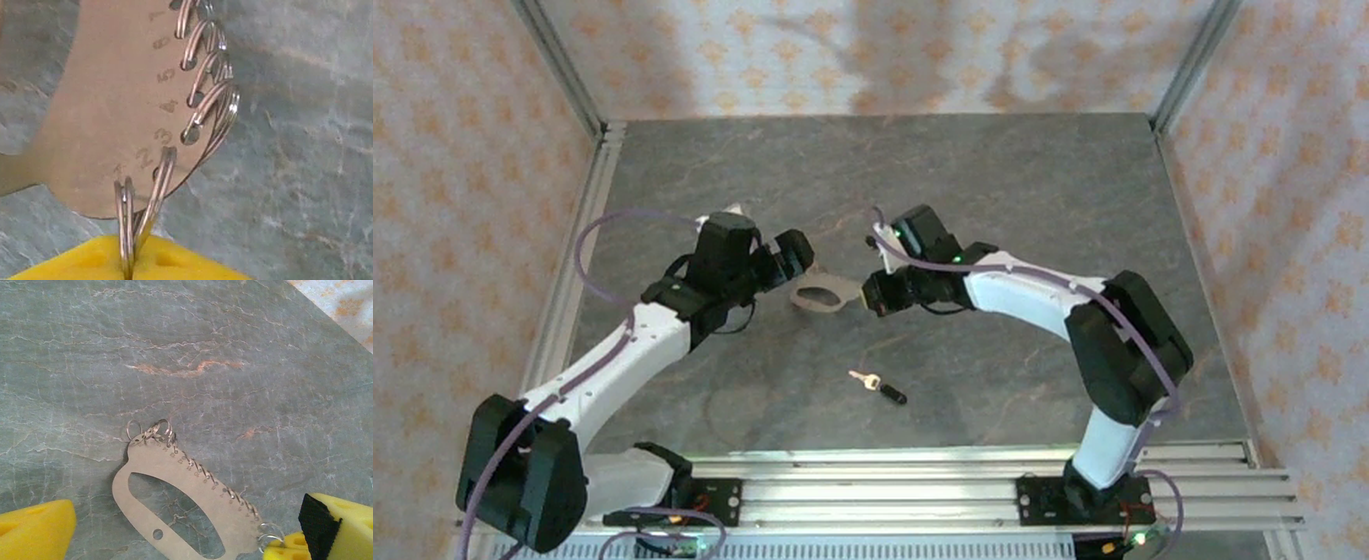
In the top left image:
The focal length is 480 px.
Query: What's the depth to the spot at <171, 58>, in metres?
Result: Estimated at 0.110 m.
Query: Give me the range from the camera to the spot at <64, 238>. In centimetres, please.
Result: 18.5 cm, roughly.
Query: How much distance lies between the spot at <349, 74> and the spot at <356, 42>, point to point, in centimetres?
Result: About 1.0 cm.
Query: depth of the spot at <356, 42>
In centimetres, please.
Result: Roughly 14.6 cm from the viewpoint.
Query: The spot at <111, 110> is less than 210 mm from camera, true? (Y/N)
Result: Y.
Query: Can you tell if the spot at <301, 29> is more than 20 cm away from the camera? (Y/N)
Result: N.
